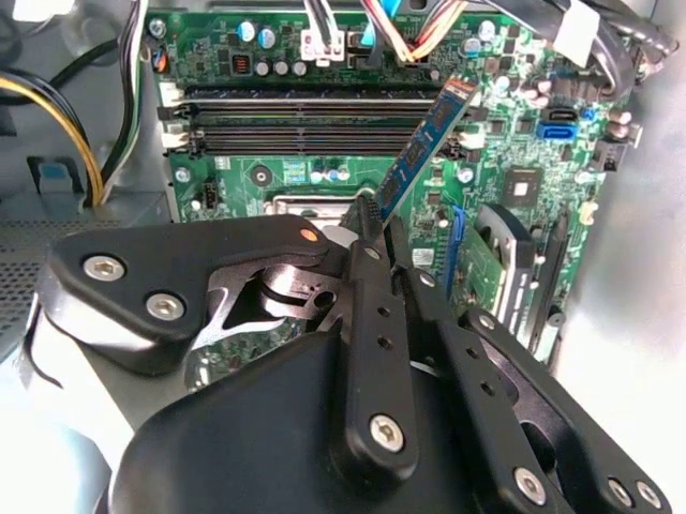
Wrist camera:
**Which is farther from the spot the photo was taken from, the surface at (253,85) or the surface at (455,95)? Return JSON.**
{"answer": "surface at (253,85)"}

**Say how far the surface at (455,95) is from the surface at (490,302). Answer in millimetres. No need to be exact. Return JSON.**
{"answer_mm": 97}

**does the surface at (422,376) sit further than 40 millimeters away from the lens
Return JSON.**
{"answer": true}

**Could you tell me how far apart the surface at (253,85) and the surface at (569,322) really are? Answer in millimetres. No need to be exact. Return JSON.**
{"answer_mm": 248}

**Depth order question: does the surface at (490,302) come after the surface at (418,174) going away from the camera? Return JSON.**
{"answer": true}

**Can you see whether the surface at (569,322) or the surface at (211,85) is farther from the camera? Return JSON.**
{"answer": "surface at (569,322)"}

**Estimate, in the real 3D scene, the distance from the surface at (211,85) to the surface at (418,174). Answer in millimetres. No need to be exact. Return JSON.**
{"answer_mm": 122}

